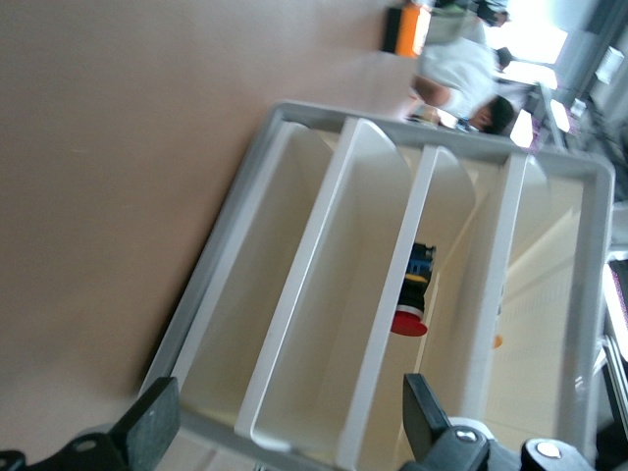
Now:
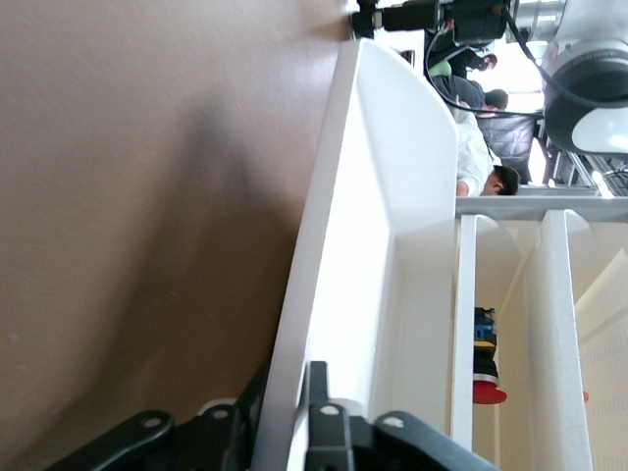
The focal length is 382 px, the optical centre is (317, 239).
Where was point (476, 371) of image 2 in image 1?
[403, 302]
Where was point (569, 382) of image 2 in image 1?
[485, 321]
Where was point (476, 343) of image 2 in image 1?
[409, 276]
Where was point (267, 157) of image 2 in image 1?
[224, 34]
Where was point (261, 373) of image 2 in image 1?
on the gripper
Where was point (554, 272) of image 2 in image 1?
[500, 216]
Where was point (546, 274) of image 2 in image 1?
[492, 218]
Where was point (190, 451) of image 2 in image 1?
on the gripper
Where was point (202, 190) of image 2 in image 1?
[131, 44]
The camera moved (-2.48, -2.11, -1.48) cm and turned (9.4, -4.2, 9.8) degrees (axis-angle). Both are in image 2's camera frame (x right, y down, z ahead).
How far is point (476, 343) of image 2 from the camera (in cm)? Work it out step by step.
Same point in image 1: (409, 276)
Lens distortion: small
With the camera's turn undone = (409, 276) rotated by (-9.4, 4.2, -9.8) degrees = (453, 322)
Disparity in x = 453 - 476 = -23 px
Pixels from centre = 453 - 317 = 136 px
Depth = (focal length * move right - pixels from centre * move ahead) / disparity = (382 * (-2.48) - 136 * (-1.48)) / (-23) = (-947.36 - (-201.28)) / (-23) = -746.08 / (-23) = 32.4 cm
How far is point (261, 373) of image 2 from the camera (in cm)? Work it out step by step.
Same point in image 1: it moves with the camera, so can't triangulate
Estimated depth ≈ 14.8 cm
